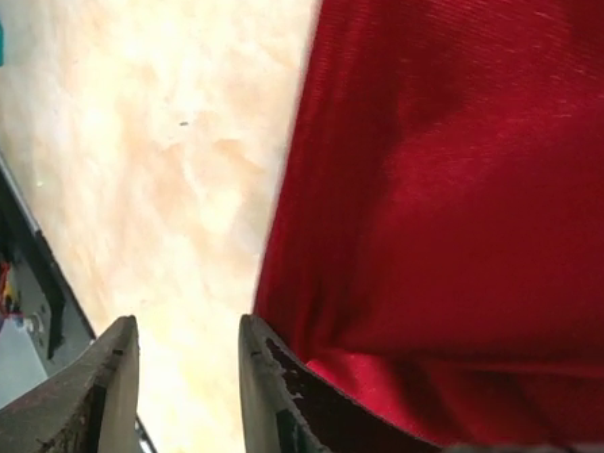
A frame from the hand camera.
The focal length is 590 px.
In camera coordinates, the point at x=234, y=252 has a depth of 6.7 in.
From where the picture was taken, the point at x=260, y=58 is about 5.5 in away.
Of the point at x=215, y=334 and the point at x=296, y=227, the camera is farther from the point at x=215, y=334.
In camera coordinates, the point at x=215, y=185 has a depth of 6.7 in.
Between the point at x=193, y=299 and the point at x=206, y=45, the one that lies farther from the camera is the point at x=193, y=299.
